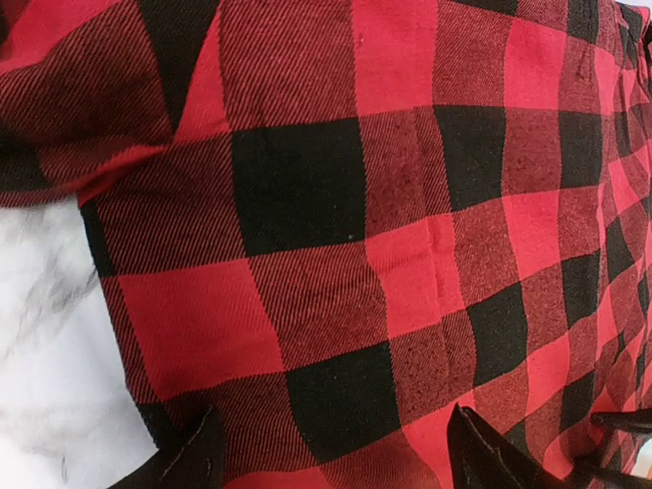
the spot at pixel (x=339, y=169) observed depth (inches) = 4
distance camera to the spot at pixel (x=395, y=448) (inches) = 5
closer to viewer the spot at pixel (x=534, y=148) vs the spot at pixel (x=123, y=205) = spot at pixel (x=123, y=205)
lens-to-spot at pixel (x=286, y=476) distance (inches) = 4
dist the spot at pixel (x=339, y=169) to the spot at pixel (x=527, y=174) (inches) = 4
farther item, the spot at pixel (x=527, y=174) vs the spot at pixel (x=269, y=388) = spot at pixel (x=527, y=174)
